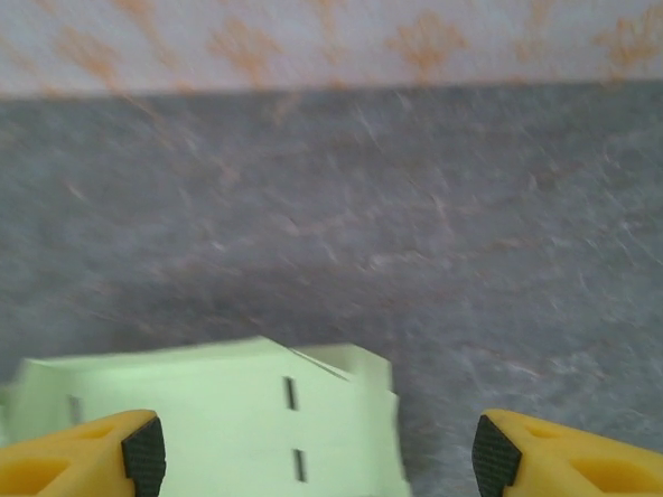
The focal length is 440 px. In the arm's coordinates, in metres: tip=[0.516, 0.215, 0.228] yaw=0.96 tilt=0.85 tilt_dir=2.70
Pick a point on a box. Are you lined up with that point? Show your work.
Box: at (212, 431)
Where the gripper would land if it went straight down: (377, 434)
Error right in the picture ≈ -0.105 m
Error up in the picture ≈ 0.002 m
Picture right, in the arm's axes = (cos(yaw), sin(yaw)) = (cos(0.96), sin(0.96)) = (0.574, 0.819)
Picture up, in the arm's axes = (-sin(yaw), cos(yaw)) = (-0.819, 0.574)
Move = error right · picture right + error up · picture up = -0.105 · (0.574, 0.819) + 0.002 · (-0.819, 0.574) = (-0.062, -0.085) m
Target = tip + move = (0.516, 0.215) + (-0.062, -0.085) = (0.454, 0.130) m
Length of the move = √((-0.062)² + (-0.085)²) = 0.105 m
Lined up (within 0.02 m)? 0.105 ≥ 0.02, so no
